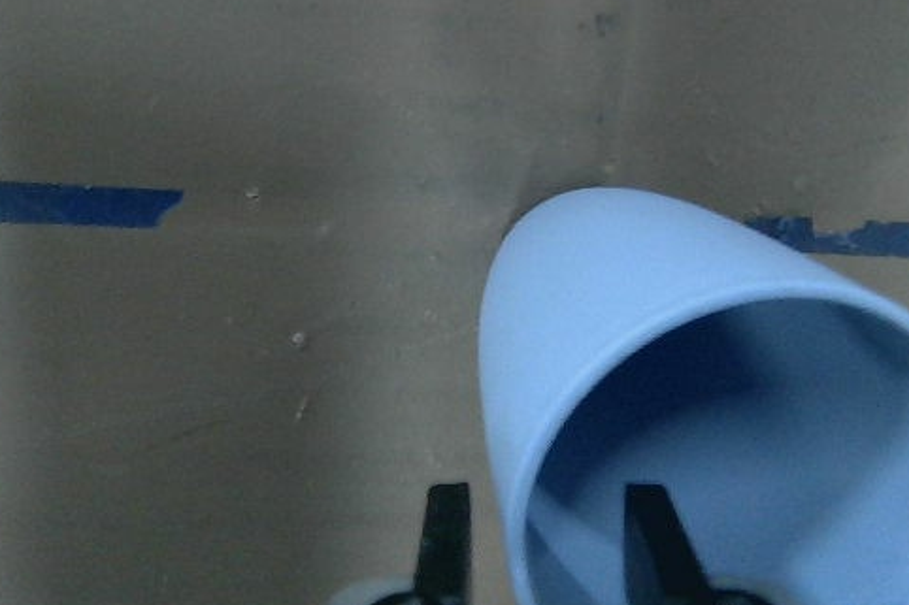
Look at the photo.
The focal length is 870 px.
Hand cam up/down from the gripper axis for the cup: Up.
the cup sideways correction: Right 57 mm.
approach-axis distance from fingertips to the cup: 19 mm.
